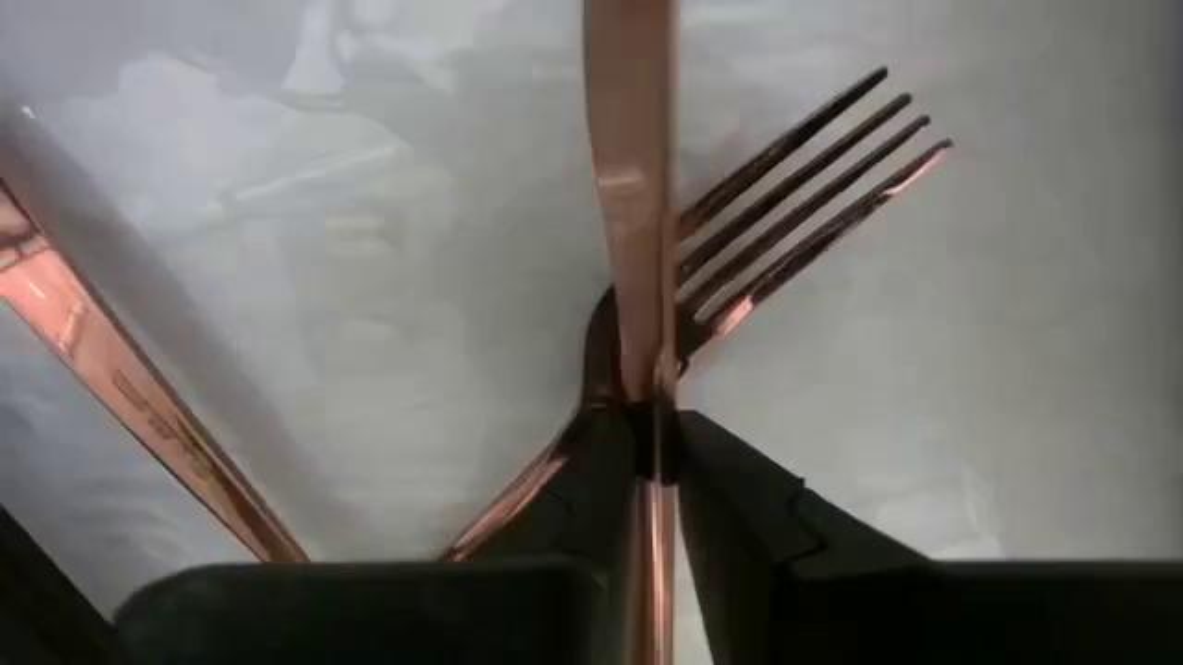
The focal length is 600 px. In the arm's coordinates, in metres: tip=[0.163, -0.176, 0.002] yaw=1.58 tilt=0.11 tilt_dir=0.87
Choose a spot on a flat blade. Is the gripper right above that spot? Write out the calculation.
Flat blade: at (636, 361)
Spot straight below the gripper: (640, 404)
Offset right in the picture ≈ -0.003 m
Offset up in the picture ≈ 0.015 m
Picture right, in the arm's axes = (cos(yaw), sin(yaw)) = (cos(1.58), sin(1.58)) = (-0.009, 1.000)
Picture up, in the arm's axes = (-sin(yaw), cos(yaw)) = (-1.000, -0.009)
Move = offset right × picture right + offset up × picture up = -0.003 × (-0.009, 1.000) + 0.015 × (-1.000, -0.009) = (-0.015, -0.003) m
New position = tip + move = (0.163, -0.176) + (-0.015, -0.003) = (0.148, -0.179) m
Length of the move = √((-0.015)² + (-0.003)²) = 0.015 m
Lined up (within 0.02 m)? 0.015 < 0.02, so yes
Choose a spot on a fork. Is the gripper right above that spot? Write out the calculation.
Fork: at (795, 185)
Spot straight below the gripper: (640, 404)
Offset right in the picture ≈ 0.026 m
Offset up in the picture ≈ 0.043 m
Picture right, in the arm's axes = (cos(yaw), sin(yaw)) = (cos(1.58), sin(1.58)) = (-0.009, 1.000)
Picture up, in the arm's axes = (-sin(yaw), cos(yaw)) = (-1.000, -0.009)
Move = offset right × picture right + offset up × picture up = 0.026 × (-0.009, 1.000) + 0.043 × (-1.000, -0.009) = (-0.043, 0.026) m
New position = tip + move = (0.163, -0.176) + (-0.043, 0.026) = (0.120, -0.150) m
Length of the move = √((-0.043)² + 0.026²) = 0.050 m
Lined up (within 0.02 m)? 0.050 ≥ 0.02, so no
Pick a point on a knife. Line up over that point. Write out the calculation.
Knife: at (629, 220)
Spot straight below the gripper: (640, 404)
Offset right in the picture ≈ -0.004 m
Offset up in the picture ≈ 0.038 m
Picture right, in the arm's axes = (cos(yaw), sin(yaw)) = (cos(1.58), sin(1.58)) = (-0.009, 1.000)
Picture up, in the arm's axes = (-sin(yaw), cos(yaw)) = (-1.000, -0.009)
Move = offset right × picture right + offset up × picture up = -0.004 × (-0.009, 1.000) + 0.038 × (-1.000, -0.009) = (-0.038, -0.004) m
New position = tip + move = (0.163, -0.176) + (-0.038, -0.004) = (0.125, -0.180) m
Length of the move = √((-0.038)² + (-0.004)²) = 0.038 m
Already lined up (within 0.02 m)? 0.038 ≥ 0.02, so no
